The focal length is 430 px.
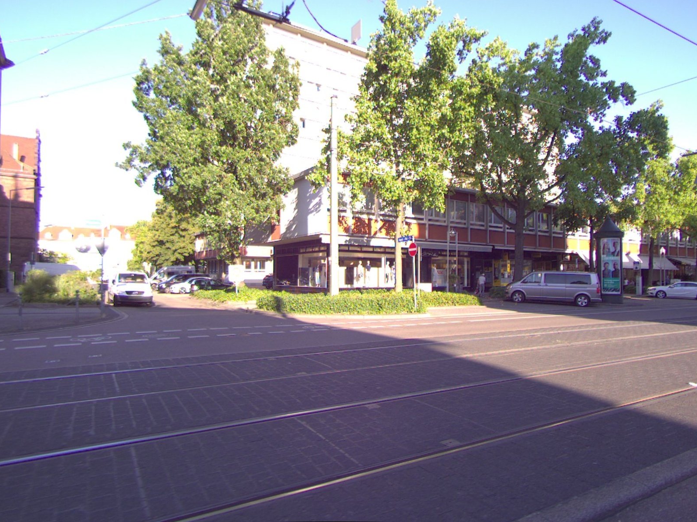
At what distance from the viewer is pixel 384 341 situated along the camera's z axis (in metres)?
11.2

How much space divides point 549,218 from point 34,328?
36643mm

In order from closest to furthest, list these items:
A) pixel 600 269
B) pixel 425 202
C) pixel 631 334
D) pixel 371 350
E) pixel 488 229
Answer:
pixel 371 350 → pixel 631 334 → pixel 425 202 → pixel 600 269 → pixel 488 229

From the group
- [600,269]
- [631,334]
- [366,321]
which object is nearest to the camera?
[631,334]

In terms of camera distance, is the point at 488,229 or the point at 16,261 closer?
the point at 488,229

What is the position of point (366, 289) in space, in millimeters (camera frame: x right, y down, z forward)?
(1282, 1995, 30733)

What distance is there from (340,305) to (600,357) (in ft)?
36.7

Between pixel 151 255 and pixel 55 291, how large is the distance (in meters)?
56.9

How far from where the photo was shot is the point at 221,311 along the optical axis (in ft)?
78.7

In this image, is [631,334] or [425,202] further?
[425,202]

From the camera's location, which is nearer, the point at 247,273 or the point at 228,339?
the point at 228,339

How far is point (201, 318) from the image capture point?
62.3 feet

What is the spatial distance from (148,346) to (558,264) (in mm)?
43229

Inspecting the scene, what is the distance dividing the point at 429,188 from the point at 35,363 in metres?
21.4

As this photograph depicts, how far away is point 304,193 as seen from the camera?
92.6 feet

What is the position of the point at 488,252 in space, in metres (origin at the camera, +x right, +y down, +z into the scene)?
(12.98, -0.74, 40.31)

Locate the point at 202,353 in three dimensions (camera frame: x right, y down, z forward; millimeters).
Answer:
(-3324, 2013, 9645)

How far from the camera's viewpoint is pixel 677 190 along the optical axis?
4135 cm

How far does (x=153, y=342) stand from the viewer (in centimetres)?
1132

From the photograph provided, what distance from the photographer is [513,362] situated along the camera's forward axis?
7947 mm

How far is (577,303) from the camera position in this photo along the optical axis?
2513 cm

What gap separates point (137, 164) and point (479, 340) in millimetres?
26396

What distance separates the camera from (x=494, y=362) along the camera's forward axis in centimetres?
800
